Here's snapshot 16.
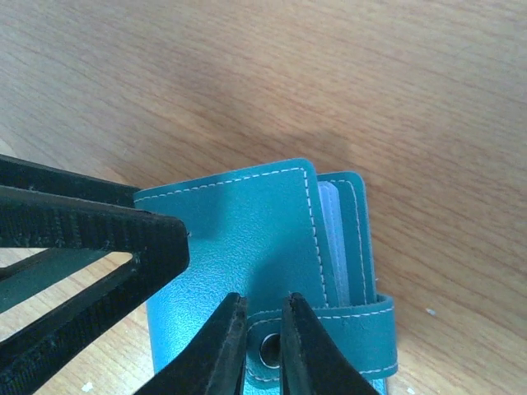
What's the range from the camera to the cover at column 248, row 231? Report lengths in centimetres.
Roughly 9.9 cm
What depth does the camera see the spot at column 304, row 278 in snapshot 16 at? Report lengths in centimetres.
Roughly 9.5 cm
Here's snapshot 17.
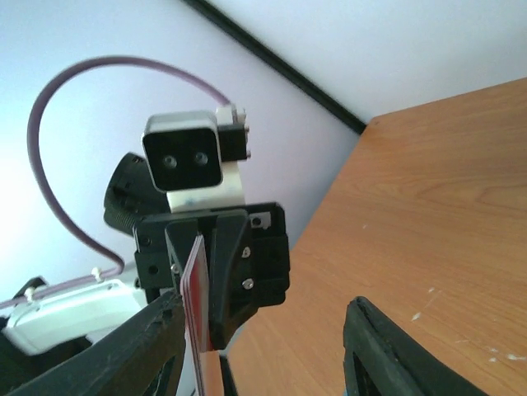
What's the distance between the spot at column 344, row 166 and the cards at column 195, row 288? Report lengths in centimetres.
Roughly 74.2 cm
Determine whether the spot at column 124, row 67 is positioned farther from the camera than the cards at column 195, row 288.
Yes
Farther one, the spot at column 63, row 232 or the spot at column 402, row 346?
The spot at column 63, row 232
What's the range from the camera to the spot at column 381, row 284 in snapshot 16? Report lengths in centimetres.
Roughly 10.7 cm
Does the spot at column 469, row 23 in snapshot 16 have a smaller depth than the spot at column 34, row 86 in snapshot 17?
Yes
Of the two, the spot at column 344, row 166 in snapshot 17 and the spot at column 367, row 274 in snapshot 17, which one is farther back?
The spot at column 344, row 166 in snapshot 17
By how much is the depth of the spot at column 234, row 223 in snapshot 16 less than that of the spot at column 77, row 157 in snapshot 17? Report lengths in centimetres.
64.3 cm
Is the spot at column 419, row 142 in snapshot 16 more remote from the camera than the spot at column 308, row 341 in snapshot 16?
Yes
